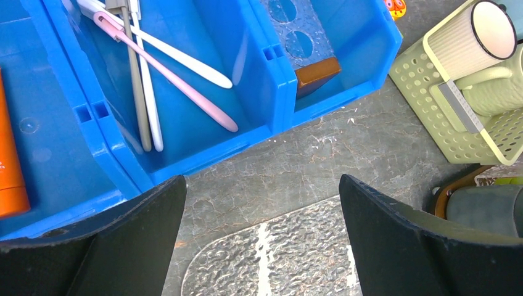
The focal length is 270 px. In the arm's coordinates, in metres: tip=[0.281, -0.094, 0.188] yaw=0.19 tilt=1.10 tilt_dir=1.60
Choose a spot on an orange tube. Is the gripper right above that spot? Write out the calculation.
Orange tube: pixel (8, 160)
Spot straight below the gripper: (220, 192)
Offset right in the image ≈ -0.197 m
Offset up in the image ≈ 0.027 m
Image right, in the arm's axes = (cos(yaw), sin(yaw)) = (cos(0.19), sin(0.19)) = (0.982, 0.189)
Image up, in the arm's axes = (-sin(yaw), cos(yaw)) = (-0.189, 0.982)
Move = offset right × image right + offset up × image up = -0.197 × (0.982, 0.189) + 0.027 × (-0.189, 0.982) = (-0.199, -0.011) m
New position = tip + move = (0.281, -0.094) + (-0.199, -0.011) = (0.082, -0.105) m
Length of the move = √((-0.199)² + (-0.011)²) = 0.199 m
Lined up (within 0.02 m)? 0.199 ≥ 0.02, so no
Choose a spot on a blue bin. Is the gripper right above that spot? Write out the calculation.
Blue bin: pixel (272, 61)
Spot straight below the gripper: (220, 192)
Offset right in the image ≈ 0.028 m
Offset up in the image ≈ 0.110 m
Image right, in the arm's axes = (cos(yaw), sin(yaw)) = (cos(0.19), sin(0.19)) = (0.982, 0.189)
Image up, in the arm's axes = (-sin(yaw), cos(yaw)) = (-0.189, 0.982)
Move = offset right × image right + offset up × image up = 0.028 × (0.982, 0.189) + 0.110 × (-0.189, 0.982) = (0.007, 0.113) m
New position = tip + move = (0.281, -0.094) + (0.007, 0.113) = (0.288, 0.019) m
Length of the move = √(0.007² + 0.113²) = 0.113 m
Lined up (within 0.02 m)? 0.113 ≥ 0.02, so no
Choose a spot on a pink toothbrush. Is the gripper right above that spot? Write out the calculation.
Pink toothbrush: pixel (169, 75)
Spot straight below the gripper: (220, 192)
Offset right in the image ≈ -0.063 m
Offset up in the image ≈ 0.126 m
Image right, in the arm's axes = (cos(yaw), sin(yaw)) = (cos(0.19), sin(0.19)) = (0.982, 0.189)
Image up, in the arm's axes = (-sin(yaw), cos(yaw)) = (-0.189, 0.982)
Move = offset right × image right + offset up × image up = -0.063 × (0.982, 0.189) + 0.126 × (-0.189, 0.982) = (-0.086, 0.112) m
New position = tip + move = (0.281, -0.094) + (-0.086, 0.112) = (0.195, 0.018) m
Length of the move = √((-0.086)² + 0.112²) = 0.141 m
Lined up (within 0.02 m)? 0.141 ≥ 0.02, so no
